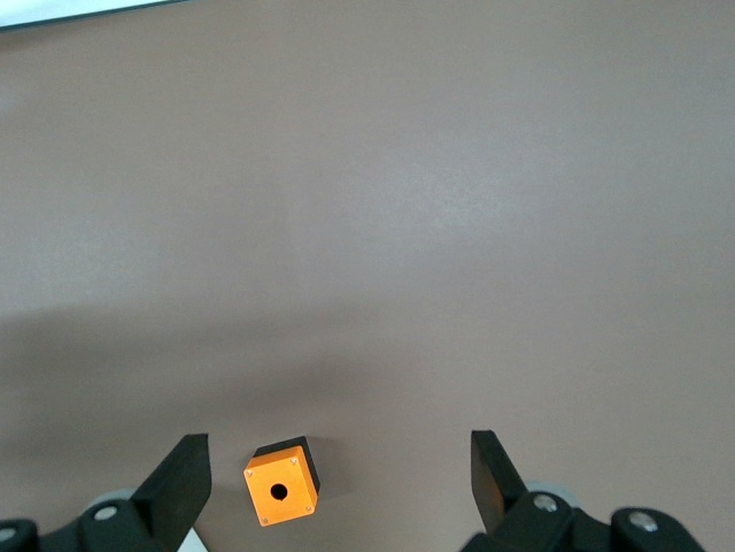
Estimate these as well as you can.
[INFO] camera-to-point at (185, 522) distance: 128 millimeters
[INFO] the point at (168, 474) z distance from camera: 122 millimeters
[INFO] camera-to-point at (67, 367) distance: 606 millimeters
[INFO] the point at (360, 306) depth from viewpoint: 594 millimeters
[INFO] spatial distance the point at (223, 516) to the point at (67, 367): 300 millimeters
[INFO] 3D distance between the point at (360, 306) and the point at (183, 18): 438 millimeters
